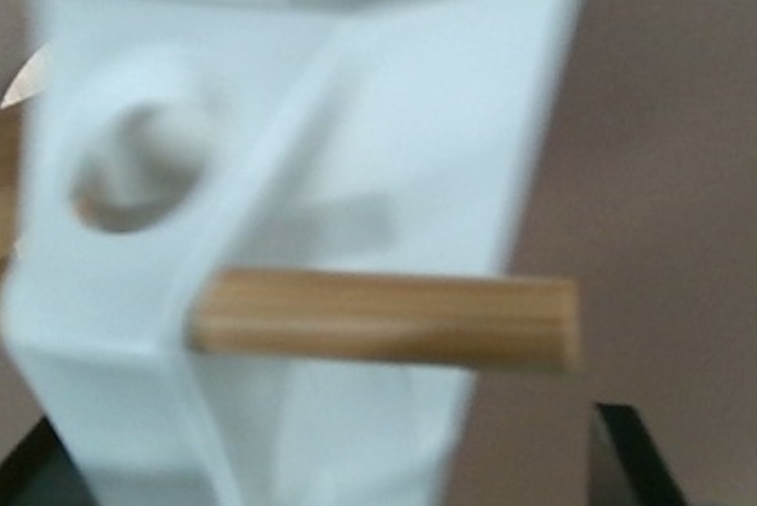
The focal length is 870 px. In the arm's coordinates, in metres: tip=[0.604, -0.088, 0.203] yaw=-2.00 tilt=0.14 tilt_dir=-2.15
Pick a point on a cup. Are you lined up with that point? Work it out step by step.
Cup: at (337, 453)
Spot straight below the gripper: (344, 458)
Gap right in the picture ≈ -0.002 m
Gap up in the picture ≈ 0.007 m
Picture right, in the arm's axes = (cos(yaw), sin(yaw)) = (cos(-2.00), sin(-2.00)) = (-0.416, -0.909)
Picture up, in the arm's axes = (-sin(yaw), cos(yaw)) = (0.909, -0.416)
Move = gap right × picture right + gap up × picture up = -0.002 × (-0.416, -0.909) + 0.007 × (0.909, -0.416) = (0.007, -0.001) m
New position = tip + move = (0.604, -0.088) + (0.007, -0.001) = (0.611, -0.089) m
Distance to move = √(0.007² + (-0.001)²) = 0.007 m
Lined up (within 0.02 m)? 0.007 < 0.02, so yes
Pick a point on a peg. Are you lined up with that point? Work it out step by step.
Peg: at (392, 319)
Spot straight below the gripper: (344, 458)
Gap right in the picture ≈ 0.001 m
Gap up in the picture ≈ 0.050 m
Picture right, in the arm's axes = (cos(yaw), sin(yaw)) = (cos(-2.00), sin(-2.00)) = (-0.416, -0.909)
Picture up, in the arm's axes = (-sin(yaw), cos(yaw)) = (0.909, -0.416)
Move = gap right × picture right + gap up × picture up = 0.001 × (-0.416, -0.909) + 0.050 × (0.909, -0.416) = (0.045, -0.022) m
New position = tip + move = (0.604, -0.088) + (0.045, -0.022) = (0.649, -0.110) m
Distance to move = √(0.045² + (-0.022)²) = 0.050 m
Lined up (within 0.02 m)? 0.050 ≥ 0.02, so no
